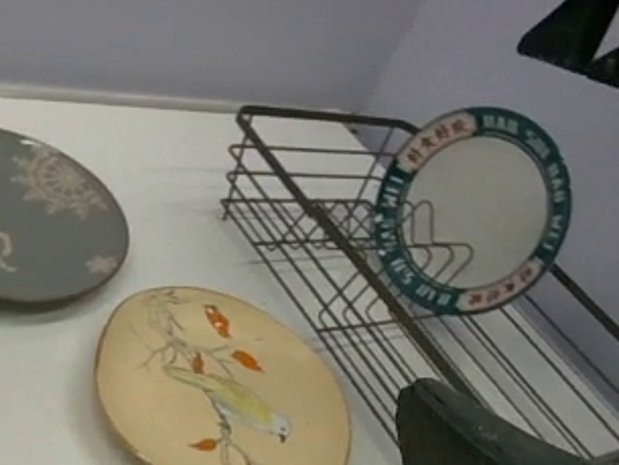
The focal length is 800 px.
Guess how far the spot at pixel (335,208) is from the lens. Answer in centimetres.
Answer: The depth is 89.1 centimetres.
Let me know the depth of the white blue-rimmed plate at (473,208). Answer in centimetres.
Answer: Depth: 69.5 centimetres.
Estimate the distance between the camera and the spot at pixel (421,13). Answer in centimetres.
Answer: It's about 107.2 centimetres away.
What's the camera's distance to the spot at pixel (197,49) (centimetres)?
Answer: It's 90.4 centimetres away.
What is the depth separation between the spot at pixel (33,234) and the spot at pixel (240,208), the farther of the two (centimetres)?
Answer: By about 19.2 centimetres.
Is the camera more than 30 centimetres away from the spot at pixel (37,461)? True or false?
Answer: true
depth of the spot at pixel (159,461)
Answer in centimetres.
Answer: Estimated at 48.5 centimetres.
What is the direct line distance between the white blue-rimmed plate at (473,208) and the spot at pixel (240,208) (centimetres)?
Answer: Best guess: 23.1 centimetres.
